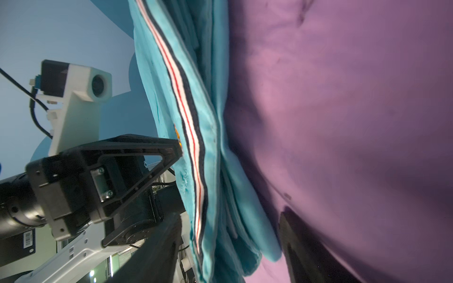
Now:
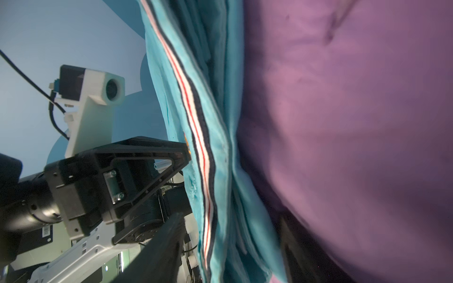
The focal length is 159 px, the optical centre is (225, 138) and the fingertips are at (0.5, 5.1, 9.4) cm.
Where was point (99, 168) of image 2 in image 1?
[86, 166]
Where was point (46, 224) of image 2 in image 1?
[29, 227]
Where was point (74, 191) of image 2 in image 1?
[59, 190]
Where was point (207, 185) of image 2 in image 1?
[197, 168]
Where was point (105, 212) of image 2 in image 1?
[92, 211]
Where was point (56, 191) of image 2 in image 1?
[40, 191]
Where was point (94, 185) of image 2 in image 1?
[80, 182]
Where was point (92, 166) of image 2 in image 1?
[78, 164]
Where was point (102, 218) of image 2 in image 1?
[89, 218]
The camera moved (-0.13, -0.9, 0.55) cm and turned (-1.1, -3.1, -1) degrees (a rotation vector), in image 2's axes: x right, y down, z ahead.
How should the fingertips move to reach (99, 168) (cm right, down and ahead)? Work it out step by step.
In image 1: (86, 166)
Lens distortion: small
Corrected for the turn = (86, 166) rotated by (1.1, 3.1, 1) degrees = (100, 159)
Disparity in y = 159 - 168 = -9 px, too small to triangulate
Depth ≈ 13.2 cm
Right of the camera = (x - centre x) * depth / focal length = (99 - 225) * 13.2 / 159 = -10.5 cm
Down from the camera = (y - centre y) * depth / focal length = (168 - 138) * 13.2 / 159 = 2.5 cm
Offset = (right, down, depth) - fingertips = (-10.5, 2.5, 13.2) - (0.5, 5.1, 9.4) = (-11.0, -2.6, 3.8) cm
Between the fingers? no
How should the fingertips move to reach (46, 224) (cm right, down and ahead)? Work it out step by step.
In image 1: (29, 227)
Lens distortion: small
Corrected for the turn = (29, 227) rotated by (1.1, 3.1, 1) degrees = (50, 215)
Disparity in y = 215 - 224 = -9 px, too small to triangulate
Depth ≈ 16.0 cm
Right of the camera ≈ -18.0 cm
Down from the camera ≈ 8.1 cm
Offset = (right, down, depth) - fingertips = (-18.0, 8.1, 16.0) - (0.5, 5.1, 9.4) = (-18.5, 3.0, 6.6) cm
Between the fingers? no
